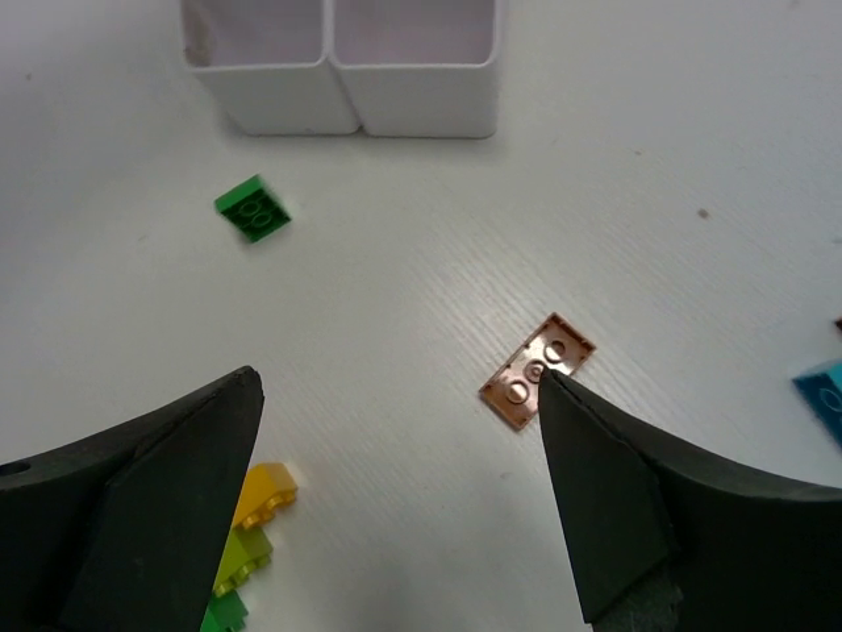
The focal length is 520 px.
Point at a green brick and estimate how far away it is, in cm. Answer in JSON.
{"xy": [226, 612], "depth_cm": 27.7}
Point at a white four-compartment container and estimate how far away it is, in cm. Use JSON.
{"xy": [291, 66], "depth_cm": 29.6}
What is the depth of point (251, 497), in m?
0.28
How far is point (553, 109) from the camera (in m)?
0.34
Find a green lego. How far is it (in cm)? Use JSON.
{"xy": [250, 204], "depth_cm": 32.5}
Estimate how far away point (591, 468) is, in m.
0.11
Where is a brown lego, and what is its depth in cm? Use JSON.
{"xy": [557, 348], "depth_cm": 29.6}
